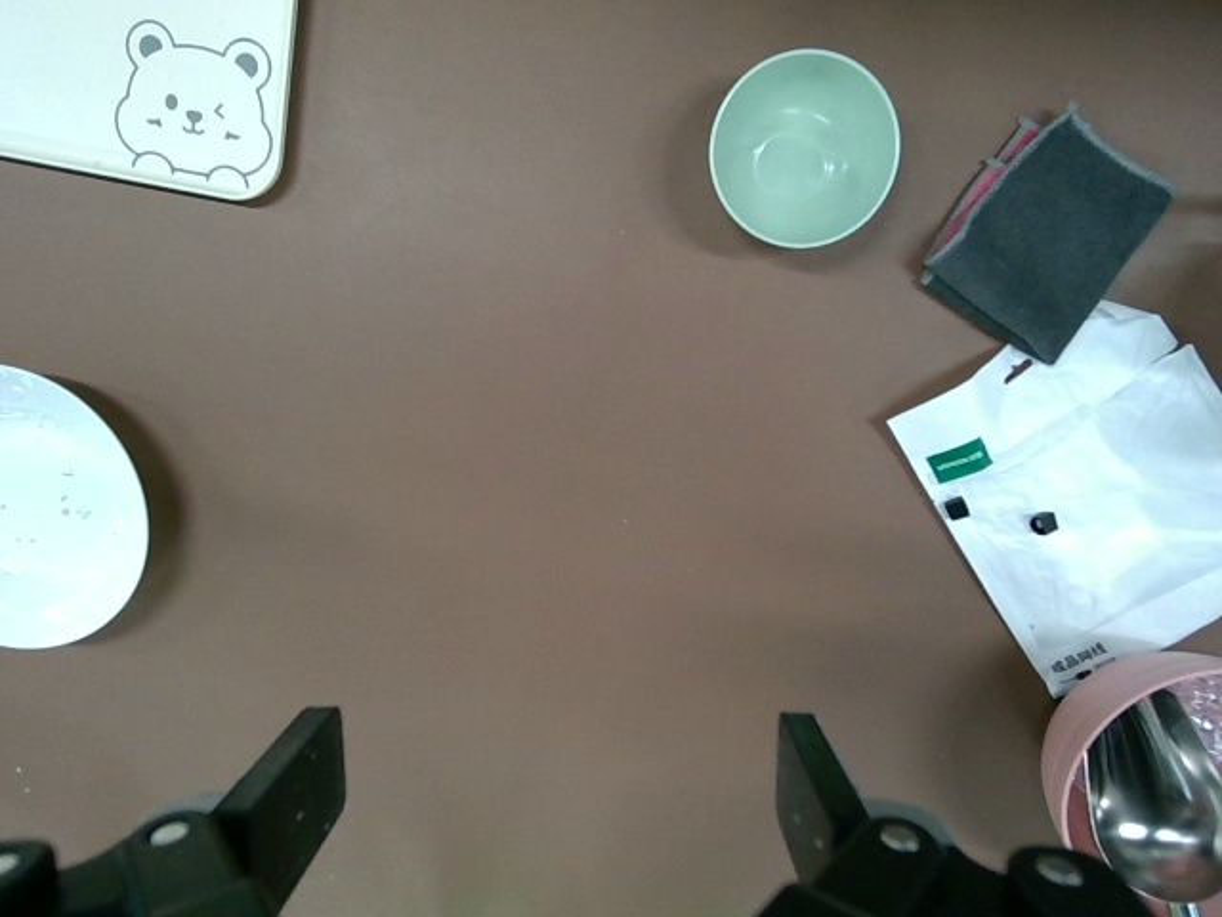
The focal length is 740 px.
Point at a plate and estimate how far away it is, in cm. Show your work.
Position in the image: (73, 511)
Opposite edges: (74, 396), (74, 640)
Span in the image = 640 - 396 = 244 px
Actual span ≈ 19.4 cm
Distance from the camera = focal length × actual span / span in the image = 740 × 19.4 / 244 = 58.8 cm
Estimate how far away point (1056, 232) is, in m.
0.506
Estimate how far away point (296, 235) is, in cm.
54.6
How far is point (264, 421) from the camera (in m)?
0.573
